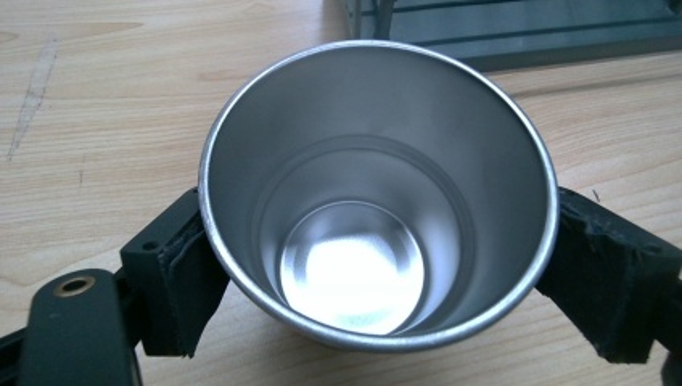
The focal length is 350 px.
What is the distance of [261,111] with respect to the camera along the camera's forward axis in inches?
3.43

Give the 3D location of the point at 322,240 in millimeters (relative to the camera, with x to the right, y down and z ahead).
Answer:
(-7, 17, 129)

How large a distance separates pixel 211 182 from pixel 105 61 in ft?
0.609

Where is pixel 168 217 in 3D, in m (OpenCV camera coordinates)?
(-0.039, 0.005, 0.078)

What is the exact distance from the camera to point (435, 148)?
0.101 m

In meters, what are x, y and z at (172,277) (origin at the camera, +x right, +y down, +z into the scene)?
(-0.033, 0.016, 0.068)

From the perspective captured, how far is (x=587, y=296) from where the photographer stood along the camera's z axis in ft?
0.242

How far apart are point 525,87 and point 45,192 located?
0.258 meters

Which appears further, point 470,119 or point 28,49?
point 28,49

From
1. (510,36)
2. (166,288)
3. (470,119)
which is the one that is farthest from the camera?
(510,36)

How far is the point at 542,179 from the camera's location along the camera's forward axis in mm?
77

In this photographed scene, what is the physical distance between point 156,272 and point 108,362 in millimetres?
19

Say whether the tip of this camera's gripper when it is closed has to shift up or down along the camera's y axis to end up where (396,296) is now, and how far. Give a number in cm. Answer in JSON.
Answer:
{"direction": "down", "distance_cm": 2.9}

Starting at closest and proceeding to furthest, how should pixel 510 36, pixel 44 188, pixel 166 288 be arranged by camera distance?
pixel 166 288 < pixel 44 188 < pixel 510 36

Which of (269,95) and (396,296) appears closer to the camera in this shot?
(269,95)

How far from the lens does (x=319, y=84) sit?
0.091 m

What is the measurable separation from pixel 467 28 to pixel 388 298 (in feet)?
0.528

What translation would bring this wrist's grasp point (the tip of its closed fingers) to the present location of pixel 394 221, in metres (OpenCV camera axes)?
(0.010, 0.003, 0.015)

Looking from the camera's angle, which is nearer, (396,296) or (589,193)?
(396,296)

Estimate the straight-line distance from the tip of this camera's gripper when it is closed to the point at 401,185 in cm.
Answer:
1.5

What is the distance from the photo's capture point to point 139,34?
21.5cm

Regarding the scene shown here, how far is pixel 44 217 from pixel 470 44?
232 mm

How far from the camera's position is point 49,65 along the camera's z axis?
20.0cm

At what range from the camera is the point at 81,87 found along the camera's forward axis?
0.636 feet

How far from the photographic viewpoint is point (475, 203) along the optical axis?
0.097 m

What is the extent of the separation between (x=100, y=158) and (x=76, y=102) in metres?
0.044

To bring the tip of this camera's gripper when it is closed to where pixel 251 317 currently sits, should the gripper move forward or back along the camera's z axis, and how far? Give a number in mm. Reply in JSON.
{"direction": "forward", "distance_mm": 28}
